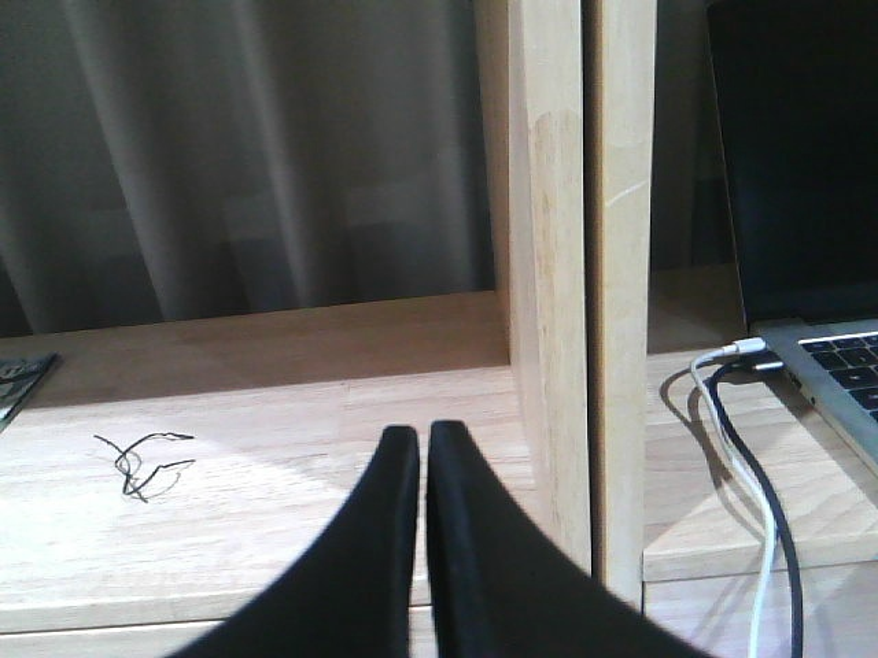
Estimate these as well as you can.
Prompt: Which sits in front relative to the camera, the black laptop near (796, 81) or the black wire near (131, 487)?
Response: black wire

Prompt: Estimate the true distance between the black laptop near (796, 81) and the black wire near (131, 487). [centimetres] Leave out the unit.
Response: 49.9

